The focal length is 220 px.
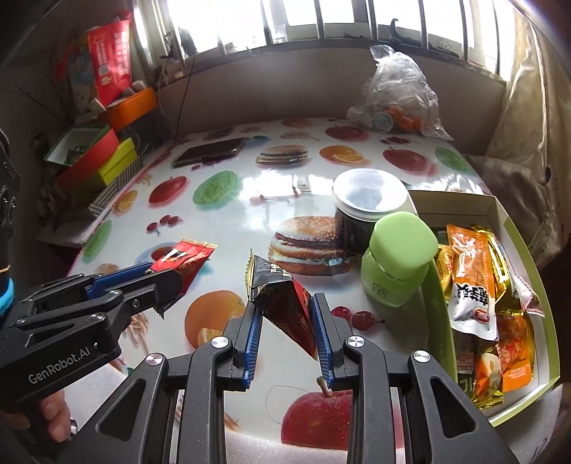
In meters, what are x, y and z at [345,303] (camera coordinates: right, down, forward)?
(0.053, 0.053, 0.181)

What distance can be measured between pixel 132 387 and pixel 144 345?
17.0cm

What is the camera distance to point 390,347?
148 mm

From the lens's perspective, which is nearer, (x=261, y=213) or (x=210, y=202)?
(x=261, y=213)

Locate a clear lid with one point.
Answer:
(367,211)

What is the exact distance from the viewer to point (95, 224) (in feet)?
1.19

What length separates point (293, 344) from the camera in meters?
0.17

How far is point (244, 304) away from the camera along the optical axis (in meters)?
0.20

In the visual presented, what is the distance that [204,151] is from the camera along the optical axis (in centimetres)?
43.5

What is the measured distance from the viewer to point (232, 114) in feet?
1.81

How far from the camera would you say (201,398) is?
0.05m

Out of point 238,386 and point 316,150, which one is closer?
point 238,386

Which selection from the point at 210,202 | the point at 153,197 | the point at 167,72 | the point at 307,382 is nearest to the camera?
the point at 307,382

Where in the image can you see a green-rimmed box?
[499,211]

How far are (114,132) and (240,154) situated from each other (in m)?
0.38

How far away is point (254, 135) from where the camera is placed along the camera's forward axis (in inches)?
18.53

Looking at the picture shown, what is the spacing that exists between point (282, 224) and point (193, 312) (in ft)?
0.46

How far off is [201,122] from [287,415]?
2.347 feet

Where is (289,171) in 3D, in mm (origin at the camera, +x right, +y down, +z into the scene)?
(8, -112, 333)

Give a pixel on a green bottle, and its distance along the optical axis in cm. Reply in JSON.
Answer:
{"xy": [397, 261], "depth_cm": 13.1}
